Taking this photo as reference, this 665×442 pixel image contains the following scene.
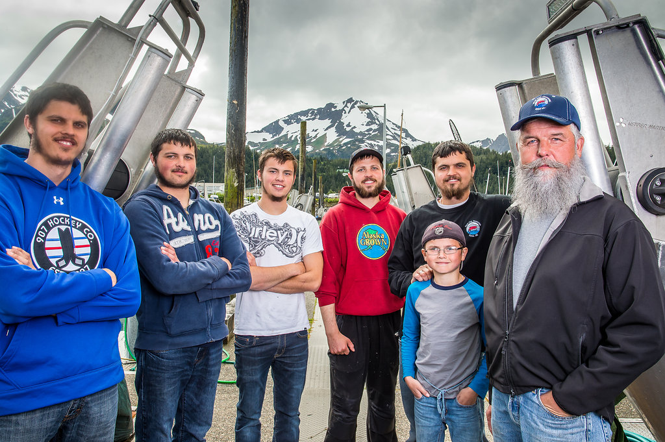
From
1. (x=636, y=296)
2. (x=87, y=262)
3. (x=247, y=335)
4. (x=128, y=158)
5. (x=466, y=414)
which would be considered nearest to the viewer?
(x=636, y=296)

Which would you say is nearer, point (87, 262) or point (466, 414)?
point (87, 262)

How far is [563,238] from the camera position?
154cm

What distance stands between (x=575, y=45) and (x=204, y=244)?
2.51m

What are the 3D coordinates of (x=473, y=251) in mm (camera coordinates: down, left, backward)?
(212, -976, -2529)

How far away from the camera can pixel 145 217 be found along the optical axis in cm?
212

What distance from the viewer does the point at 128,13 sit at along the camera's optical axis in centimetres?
246

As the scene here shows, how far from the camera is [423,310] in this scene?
7.18ft

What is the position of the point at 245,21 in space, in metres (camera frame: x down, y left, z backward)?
(-2.97, 1.29, -5.41)

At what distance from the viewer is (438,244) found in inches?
85.7

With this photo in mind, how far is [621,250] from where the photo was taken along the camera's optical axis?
1410 mm

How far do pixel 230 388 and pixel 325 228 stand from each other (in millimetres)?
2203

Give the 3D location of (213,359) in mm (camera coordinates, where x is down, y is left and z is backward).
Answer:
(865, 745, -2277)

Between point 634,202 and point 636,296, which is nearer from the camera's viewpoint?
point 636,296

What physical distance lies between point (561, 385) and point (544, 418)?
0.18 meters

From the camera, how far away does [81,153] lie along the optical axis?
6.82 ft

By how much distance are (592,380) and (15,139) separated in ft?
10.1

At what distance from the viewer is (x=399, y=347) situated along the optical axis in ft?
9.21

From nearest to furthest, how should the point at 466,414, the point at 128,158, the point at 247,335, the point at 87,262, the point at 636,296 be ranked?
the point at 636,296 → the point at 87,262 → the point at 466,414 → the point at 247,335 → the point at 128,158

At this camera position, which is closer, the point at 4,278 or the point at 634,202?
the point at 4,278

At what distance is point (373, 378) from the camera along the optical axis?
2.82 metres

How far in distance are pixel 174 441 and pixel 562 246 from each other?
7.89ft

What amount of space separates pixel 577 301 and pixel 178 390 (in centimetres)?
212
